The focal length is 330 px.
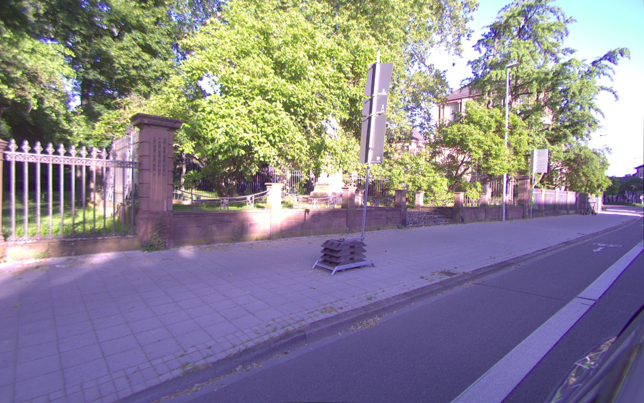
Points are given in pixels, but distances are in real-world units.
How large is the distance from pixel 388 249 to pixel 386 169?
29.1 metres

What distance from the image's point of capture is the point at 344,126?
11779 millimetres

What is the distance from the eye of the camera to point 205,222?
783cm

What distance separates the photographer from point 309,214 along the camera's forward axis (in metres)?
9.91

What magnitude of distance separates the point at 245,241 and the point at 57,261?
377cm

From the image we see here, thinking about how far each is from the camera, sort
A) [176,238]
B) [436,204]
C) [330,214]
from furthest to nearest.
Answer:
[436,204], [330,214], [176,238]

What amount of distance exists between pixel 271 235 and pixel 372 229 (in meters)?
4.05

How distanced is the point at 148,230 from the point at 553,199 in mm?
29284

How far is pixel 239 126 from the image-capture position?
22.4 feet

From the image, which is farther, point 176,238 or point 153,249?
point 176,238

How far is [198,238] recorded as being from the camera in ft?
25.4

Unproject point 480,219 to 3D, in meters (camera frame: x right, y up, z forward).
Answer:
(8.57, -1.12, 17.55)

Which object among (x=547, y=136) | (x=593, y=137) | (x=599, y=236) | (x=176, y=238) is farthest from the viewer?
(x=593, y=137)

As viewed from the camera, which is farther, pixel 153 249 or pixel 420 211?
pixel 420 211

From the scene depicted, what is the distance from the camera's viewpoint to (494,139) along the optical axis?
60.4ft

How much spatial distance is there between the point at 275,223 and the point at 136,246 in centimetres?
341

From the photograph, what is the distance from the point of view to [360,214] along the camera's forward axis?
11424 mm

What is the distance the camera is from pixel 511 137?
20960 mm

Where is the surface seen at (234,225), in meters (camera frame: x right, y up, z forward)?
(-2.08, -0.67, 8.33)

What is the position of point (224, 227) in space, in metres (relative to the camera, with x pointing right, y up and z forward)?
(-2.28, -0.71, 8.15)

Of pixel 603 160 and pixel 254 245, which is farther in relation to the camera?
pixel 603 160

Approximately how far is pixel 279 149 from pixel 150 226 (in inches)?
133

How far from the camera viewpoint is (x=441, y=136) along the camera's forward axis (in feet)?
71.0
